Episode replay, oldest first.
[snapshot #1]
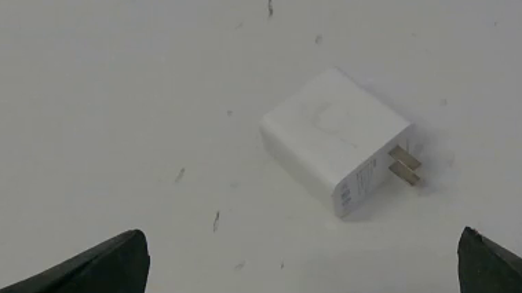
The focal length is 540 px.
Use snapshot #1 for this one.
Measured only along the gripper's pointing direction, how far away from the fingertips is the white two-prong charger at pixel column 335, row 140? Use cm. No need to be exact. Close to 9 centimeters.
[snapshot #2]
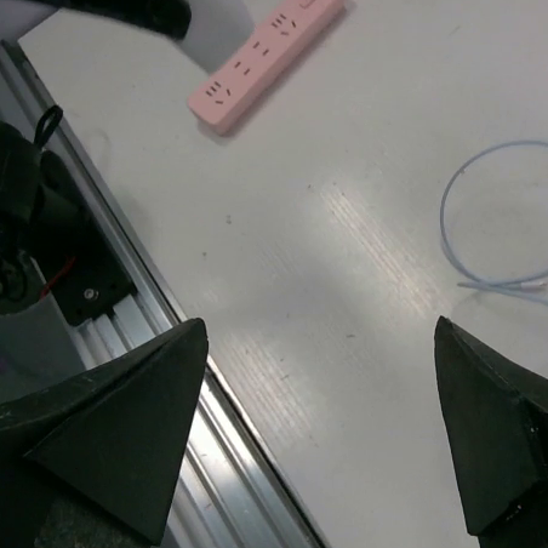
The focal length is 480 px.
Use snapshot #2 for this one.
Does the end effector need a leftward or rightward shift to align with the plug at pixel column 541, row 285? Right, as far as I can tell.
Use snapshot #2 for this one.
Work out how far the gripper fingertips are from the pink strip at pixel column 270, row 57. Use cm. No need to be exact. 41 centimeters away.
